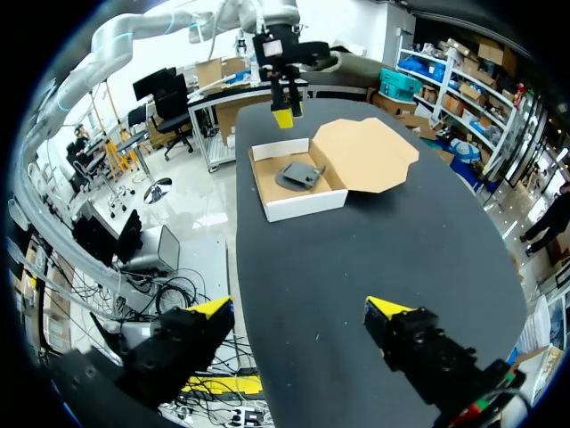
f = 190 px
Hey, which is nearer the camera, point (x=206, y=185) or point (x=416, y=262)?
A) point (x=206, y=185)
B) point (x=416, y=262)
B
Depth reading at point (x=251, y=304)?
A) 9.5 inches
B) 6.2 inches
A
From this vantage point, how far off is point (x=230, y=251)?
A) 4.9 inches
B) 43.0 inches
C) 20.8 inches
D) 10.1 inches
B
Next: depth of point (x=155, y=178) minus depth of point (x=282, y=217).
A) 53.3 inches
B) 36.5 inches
A
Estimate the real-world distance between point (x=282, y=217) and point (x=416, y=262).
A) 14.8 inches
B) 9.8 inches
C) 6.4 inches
B
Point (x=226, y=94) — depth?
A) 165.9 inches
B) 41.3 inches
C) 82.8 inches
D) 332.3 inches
B
